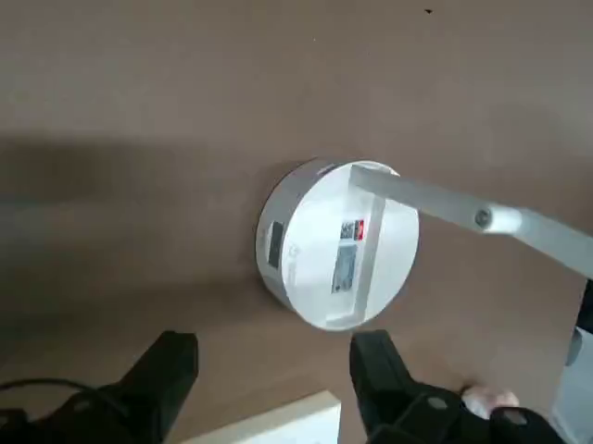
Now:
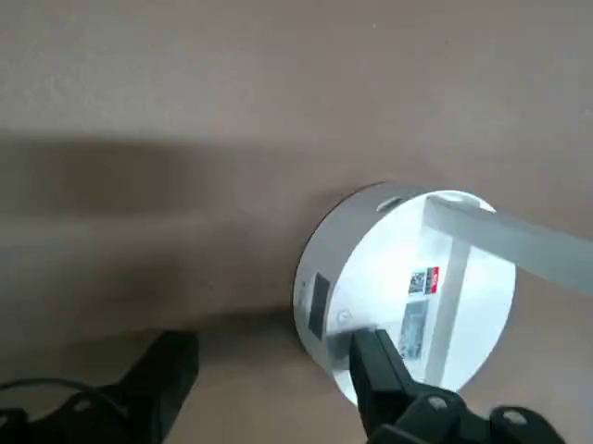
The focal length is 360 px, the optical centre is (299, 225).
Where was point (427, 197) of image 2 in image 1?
[352, 165]
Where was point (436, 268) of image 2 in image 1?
[362, 221]
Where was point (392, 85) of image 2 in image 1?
[326, 83]
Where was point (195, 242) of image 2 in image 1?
[181, 202]
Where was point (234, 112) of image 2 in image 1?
[208, 103]
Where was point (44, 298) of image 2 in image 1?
[68, 243]
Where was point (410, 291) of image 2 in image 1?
[342, 237]
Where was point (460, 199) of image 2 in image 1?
[377, 168]
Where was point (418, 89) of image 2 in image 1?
[346, 86]
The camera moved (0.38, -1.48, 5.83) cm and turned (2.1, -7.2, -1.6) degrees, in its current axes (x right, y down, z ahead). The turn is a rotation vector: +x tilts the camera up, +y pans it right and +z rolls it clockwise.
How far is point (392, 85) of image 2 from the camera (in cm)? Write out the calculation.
Match in image 1: (326, 83)
Lens distortion: small
With the camera's turn undone = (326, 83) rotated by (-2.1, 7.2, 1.6) degrees = (375, 97)
Parallax in x = 375 - 392 = -17 px
Pixels from centre = 375 - 299 = 76 px
Depth = (focal length * move right - pixels from centre * move ahead) / parallax = (360 * 0.38 - 76 * 5.83) / (-17) = (136.8 - 443.08) / (-17) = -306.28 / (-17) = 18.0 cm
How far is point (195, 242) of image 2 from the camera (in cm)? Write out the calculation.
Match in image 1: (181, 202)
Lens distortion: small
With the camera's turn undone = (181, 202) rotated by (-2.1, 7.2, 1.6) degrees = (230, 213)
Parallax in x = 230 - 195 = 35 px
Pixels from centre = 230 - 299 = -69 px
Depth = (focal length * move right - pixels from centre * move ahead) / parallax = (360 * 0.38 - (-69) * 5.83) / 35 = (136.8 - (-402.27)) / 35 = 539.07 / 35 = 15.4 cm
